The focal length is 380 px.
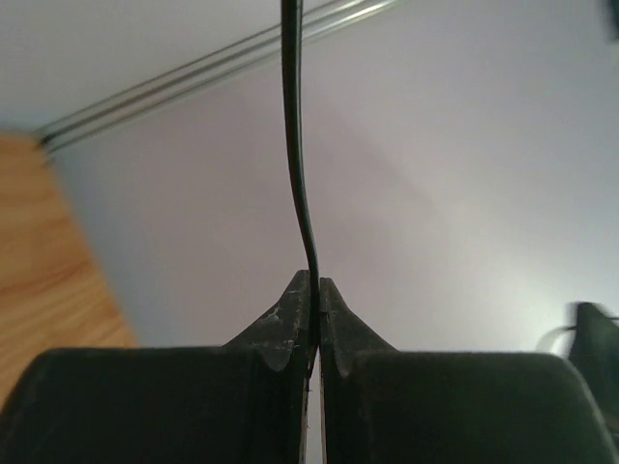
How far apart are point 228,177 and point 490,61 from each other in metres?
0.482

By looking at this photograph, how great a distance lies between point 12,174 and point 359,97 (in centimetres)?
51.0

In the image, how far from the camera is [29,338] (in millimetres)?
405

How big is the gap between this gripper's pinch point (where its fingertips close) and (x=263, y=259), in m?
0.520

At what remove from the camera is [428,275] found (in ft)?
2.202

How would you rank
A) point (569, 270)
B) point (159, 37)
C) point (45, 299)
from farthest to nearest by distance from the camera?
1. point (569, 270)
2. point (159, 37)
3. point (45, 299)

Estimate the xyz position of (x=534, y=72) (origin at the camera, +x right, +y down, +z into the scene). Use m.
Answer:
(0.369, -0.274, 0.630)

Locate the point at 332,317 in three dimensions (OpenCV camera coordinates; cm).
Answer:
(0.4, 2.1, 9.8)

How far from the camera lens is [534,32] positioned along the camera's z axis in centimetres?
62.1

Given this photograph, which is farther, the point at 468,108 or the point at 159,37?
the point at 468,108

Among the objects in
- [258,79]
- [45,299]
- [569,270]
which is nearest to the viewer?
[45,299]

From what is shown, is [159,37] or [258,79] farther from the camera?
[258,79]

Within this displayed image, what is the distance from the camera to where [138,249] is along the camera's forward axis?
0.654 metres

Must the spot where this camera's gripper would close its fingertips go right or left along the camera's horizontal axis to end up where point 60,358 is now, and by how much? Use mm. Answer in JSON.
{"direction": "left", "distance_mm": 22}

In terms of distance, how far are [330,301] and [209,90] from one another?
0.602m

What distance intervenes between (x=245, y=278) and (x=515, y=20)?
629 millimetres

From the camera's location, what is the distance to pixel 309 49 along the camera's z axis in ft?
2.029

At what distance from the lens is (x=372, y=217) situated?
65.6cm

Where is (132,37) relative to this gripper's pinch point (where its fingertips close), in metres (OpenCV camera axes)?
(-0.219, -0.258, 0.301)

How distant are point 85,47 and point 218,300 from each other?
0.418m

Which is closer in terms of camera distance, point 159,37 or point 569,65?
point 159,37

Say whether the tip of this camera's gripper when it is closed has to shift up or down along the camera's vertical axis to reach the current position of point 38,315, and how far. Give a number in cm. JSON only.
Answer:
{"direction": "down", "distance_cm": 7.4}

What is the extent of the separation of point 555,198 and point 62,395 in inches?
30.39

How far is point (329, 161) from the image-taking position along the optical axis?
643 millimetres

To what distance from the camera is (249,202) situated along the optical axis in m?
0.648

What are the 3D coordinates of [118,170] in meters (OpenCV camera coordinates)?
(-0.334, -0.110, 0.636)

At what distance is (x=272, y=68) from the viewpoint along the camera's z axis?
0.622 meters
